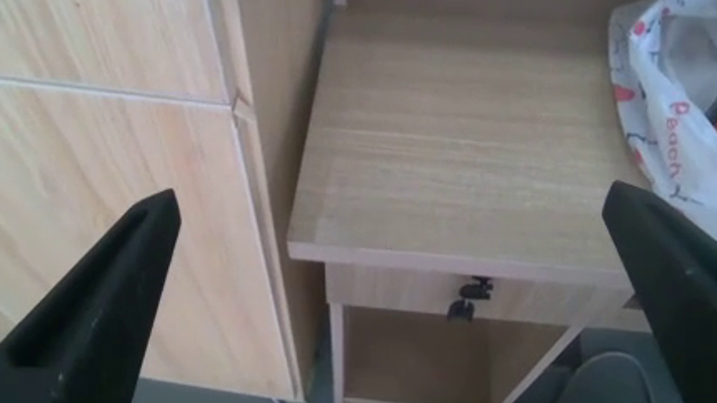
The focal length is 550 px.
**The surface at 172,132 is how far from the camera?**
About 16.9 inches.

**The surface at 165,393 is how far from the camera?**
About 42.0 inches.

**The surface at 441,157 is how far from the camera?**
About 20.5 inches.

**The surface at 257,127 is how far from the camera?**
About 17.2 inches.

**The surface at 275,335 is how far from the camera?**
About 29.0 inches.

